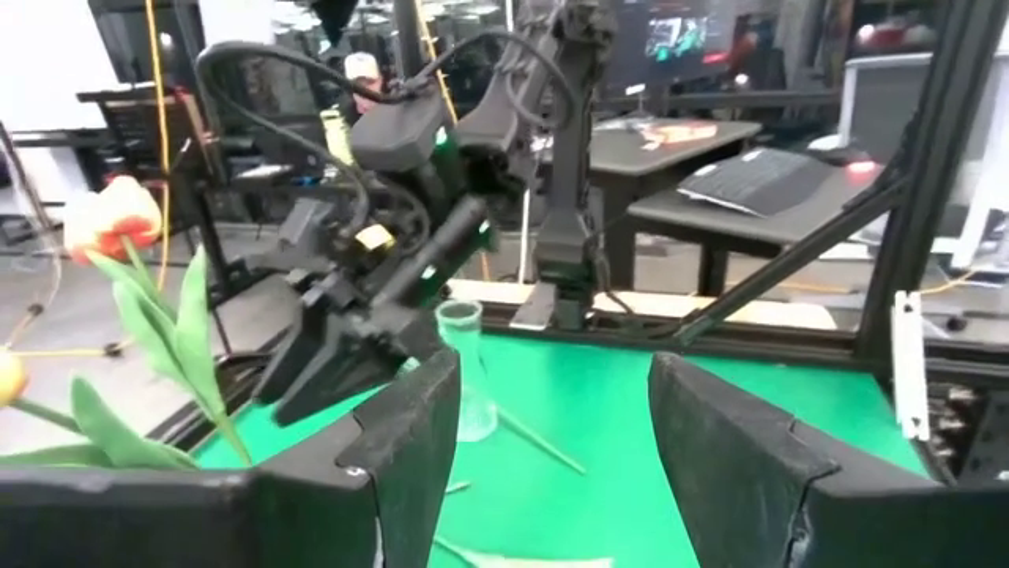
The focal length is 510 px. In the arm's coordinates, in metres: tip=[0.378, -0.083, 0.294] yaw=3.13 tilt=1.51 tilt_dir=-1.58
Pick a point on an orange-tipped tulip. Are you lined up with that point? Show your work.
Orange-tipped tulip: pixel (117, 221)
Spot straight below the gripper: below the image
Offset right in the image ~ -0.231 m
Offset up in the image ~ 0.183 m
Image right, in the arm's axes = (cos(yaw), sin(yaw)) = (cos(3.13), sin(3.13)) = (-1.000, 0.012)
Image up, in the arm's axes = (-sin(yaw), cos(yaw)) = (-0.012, -1.000)
Move = offset right * image right + offset up * image up = -0.231 * (-1.000, 0.012) + 0.183 * (-0.012, -1.000) = (0.229, -0.186) m
Target = tip + move = (0.378, -0.083) + (0.229, -0.186) = (0.607, -0.269) m
Distance to move = sqrt(0.229**2 + (-0.186)**2) = 0.295 m
Lined up (within 0.02 m)? 0.295 >= 0.02, so no
